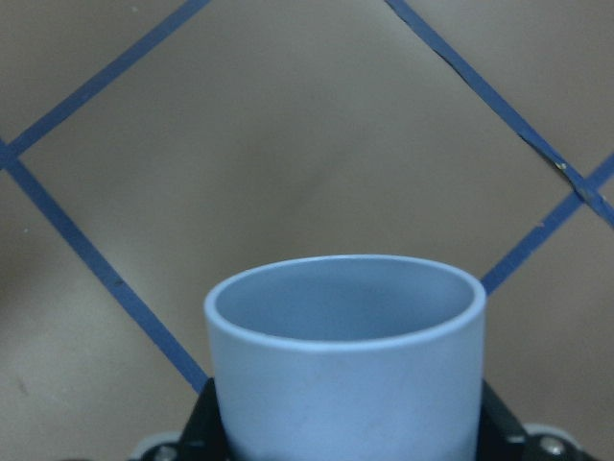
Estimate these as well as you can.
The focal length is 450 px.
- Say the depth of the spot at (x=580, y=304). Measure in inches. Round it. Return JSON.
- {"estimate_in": 10}
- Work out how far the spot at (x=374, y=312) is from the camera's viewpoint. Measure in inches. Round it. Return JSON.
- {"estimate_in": 7}
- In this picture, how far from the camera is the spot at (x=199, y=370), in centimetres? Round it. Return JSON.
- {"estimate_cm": 25}
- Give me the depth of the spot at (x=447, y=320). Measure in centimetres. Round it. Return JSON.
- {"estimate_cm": 20}
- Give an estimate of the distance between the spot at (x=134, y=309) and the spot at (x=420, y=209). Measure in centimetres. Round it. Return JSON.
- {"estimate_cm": 17}
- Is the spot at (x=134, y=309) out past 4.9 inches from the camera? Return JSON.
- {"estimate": true}
